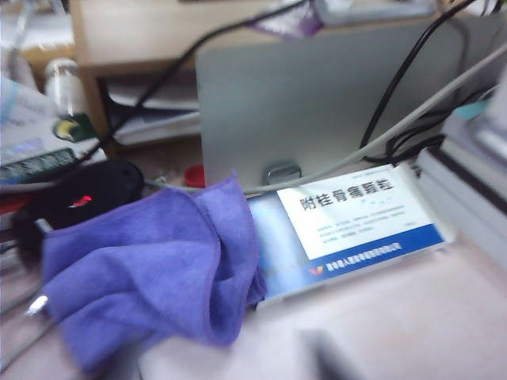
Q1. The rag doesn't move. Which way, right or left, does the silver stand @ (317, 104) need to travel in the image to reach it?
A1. left

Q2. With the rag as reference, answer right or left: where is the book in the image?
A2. right

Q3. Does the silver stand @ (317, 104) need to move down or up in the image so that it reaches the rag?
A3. down

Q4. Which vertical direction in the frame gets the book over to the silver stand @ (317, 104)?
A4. up

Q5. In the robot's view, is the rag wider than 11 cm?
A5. Yes

